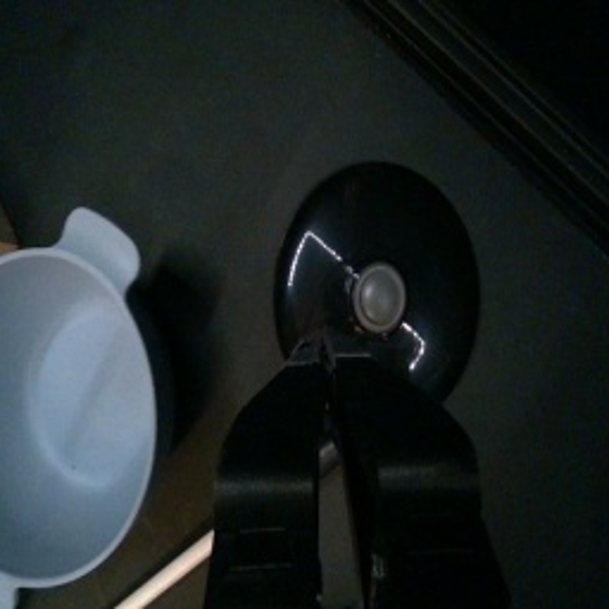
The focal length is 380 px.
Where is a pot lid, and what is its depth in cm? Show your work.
Pixel: (381, 291)
Edges: (285, 244), (477, 297)
Apparent size = √((477 - 285)² + (297 - 244)²) = 199 px
Actual size ≈ 11.3 cm
Depth = focal length × actual size / apparent size = 380 × 11.3 / 199 = 21.6 cm
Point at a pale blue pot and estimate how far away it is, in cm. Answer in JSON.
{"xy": [63, 405], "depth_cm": 21.8}
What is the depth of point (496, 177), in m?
0.212
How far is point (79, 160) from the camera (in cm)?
22.8
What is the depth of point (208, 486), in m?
0.220
